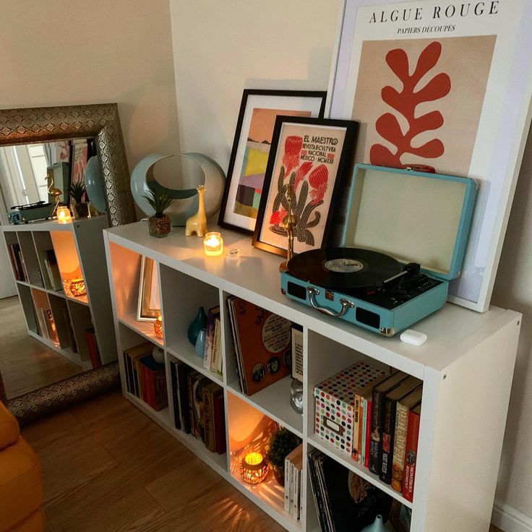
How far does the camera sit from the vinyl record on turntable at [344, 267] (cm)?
208.7 cm.

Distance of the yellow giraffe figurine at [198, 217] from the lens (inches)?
104.3 in.

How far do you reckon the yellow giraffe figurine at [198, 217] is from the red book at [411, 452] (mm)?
1047 mm.

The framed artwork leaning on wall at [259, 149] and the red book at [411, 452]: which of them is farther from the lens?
The framed artwork leaning on wall.

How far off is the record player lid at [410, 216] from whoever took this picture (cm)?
215.0 cm.

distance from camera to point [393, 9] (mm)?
2167 mm.

